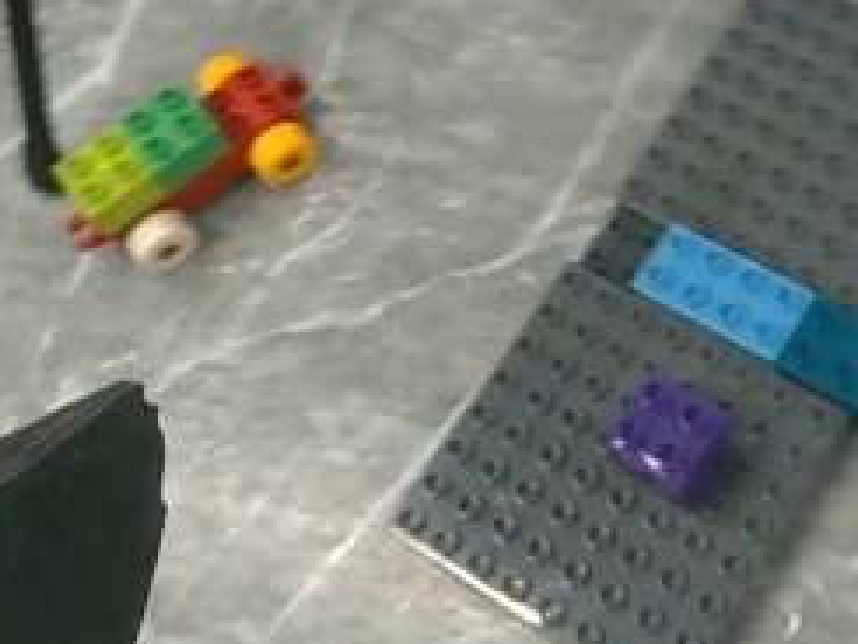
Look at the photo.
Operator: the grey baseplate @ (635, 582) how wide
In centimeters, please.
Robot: Approximately 12.9 centimeters
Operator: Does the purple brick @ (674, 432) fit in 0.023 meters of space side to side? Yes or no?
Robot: No
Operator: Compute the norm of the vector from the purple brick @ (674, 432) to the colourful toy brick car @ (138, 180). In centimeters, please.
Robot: Approximately 25.1 centimeters
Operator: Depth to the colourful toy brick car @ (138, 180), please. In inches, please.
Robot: Approximately 22.4 inches
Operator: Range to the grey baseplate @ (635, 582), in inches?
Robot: Approximately 19.6 inches
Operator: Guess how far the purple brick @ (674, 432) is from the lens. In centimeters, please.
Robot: Approximately 47.9 centimeters
